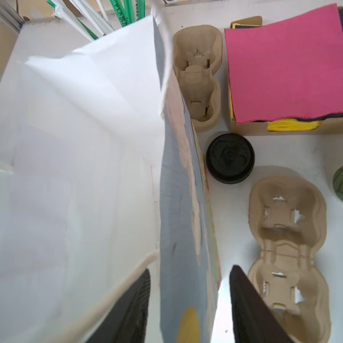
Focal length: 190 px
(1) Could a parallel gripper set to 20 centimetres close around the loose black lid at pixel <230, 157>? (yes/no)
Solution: Yes.
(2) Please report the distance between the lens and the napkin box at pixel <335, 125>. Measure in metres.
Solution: 0.318 metres.
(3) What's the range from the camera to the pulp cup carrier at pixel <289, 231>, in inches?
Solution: 12.3 inches.
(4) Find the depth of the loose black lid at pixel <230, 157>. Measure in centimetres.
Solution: 34.0 centimetres.
